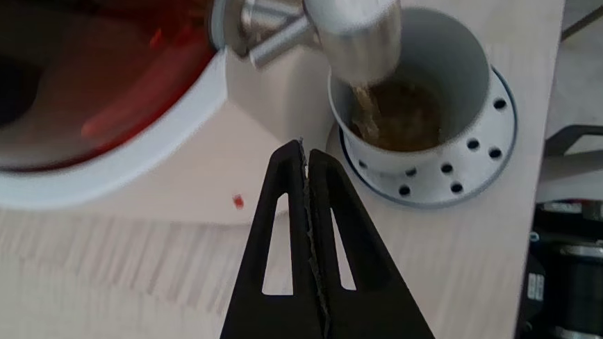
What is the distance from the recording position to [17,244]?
1.450 ft

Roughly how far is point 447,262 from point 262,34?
0.861ft

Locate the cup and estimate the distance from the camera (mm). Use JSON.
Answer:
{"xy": [460, 67], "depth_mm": 246}

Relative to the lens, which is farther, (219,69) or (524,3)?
(524,3)

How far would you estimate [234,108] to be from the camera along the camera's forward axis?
6.51 inches

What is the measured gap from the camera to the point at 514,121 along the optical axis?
318 mm

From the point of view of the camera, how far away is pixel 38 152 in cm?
15.1

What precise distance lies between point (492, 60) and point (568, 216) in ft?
2.135

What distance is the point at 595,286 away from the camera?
81.0 cm

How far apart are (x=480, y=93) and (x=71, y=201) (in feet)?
0.628

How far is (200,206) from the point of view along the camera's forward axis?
24.0 centimetres

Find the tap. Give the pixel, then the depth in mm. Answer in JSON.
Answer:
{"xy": [353, 10], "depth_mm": 118}

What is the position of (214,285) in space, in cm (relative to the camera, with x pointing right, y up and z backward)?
(-7.7, -10.2, -39.3)

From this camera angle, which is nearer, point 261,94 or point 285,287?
point 261,94

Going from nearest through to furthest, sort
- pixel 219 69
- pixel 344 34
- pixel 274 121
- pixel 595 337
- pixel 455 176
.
pixel 344 34 → pixel 219 69 → pixel 274 121 → pixel 455 176 → pixel 595 337

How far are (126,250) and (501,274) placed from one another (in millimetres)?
321

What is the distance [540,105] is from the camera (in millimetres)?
360

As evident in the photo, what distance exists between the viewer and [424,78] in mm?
279

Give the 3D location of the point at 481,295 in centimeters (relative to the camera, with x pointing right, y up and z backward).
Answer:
(13.4, -9.4, -35.0)
